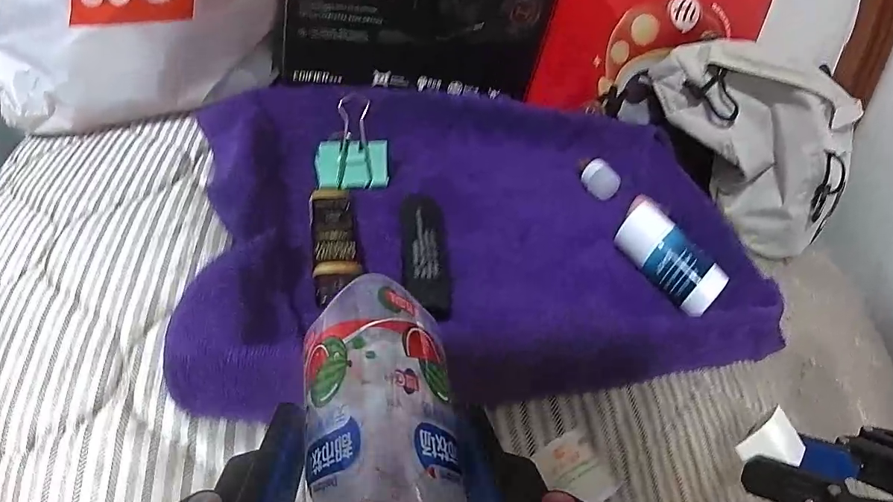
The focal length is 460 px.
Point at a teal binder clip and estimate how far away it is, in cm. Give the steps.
Location: (347, 164)
Edge pixels: (320, 143), (386, 140)
Size in the image = √((386 − 320)² + (143 − 140)²) = 66 px
Actual size ≈ 3.9 cm
Distance = focal length × actual size ÷ size in the image = 460 × 3.9 ÷ 66 = 27.2 cm
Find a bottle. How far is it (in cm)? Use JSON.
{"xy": [380, 457], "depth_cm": 8.4}
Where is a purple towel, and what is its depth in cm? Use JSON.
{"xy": [546, 292], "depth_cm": 23.4}
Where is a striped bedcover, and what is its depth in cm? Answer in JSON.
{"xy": [24, 413], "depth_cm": 15.6}
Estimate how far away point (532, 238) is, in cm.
26.0
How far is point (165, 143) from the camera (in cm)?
28.8
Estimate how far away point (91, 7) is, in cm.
20.1
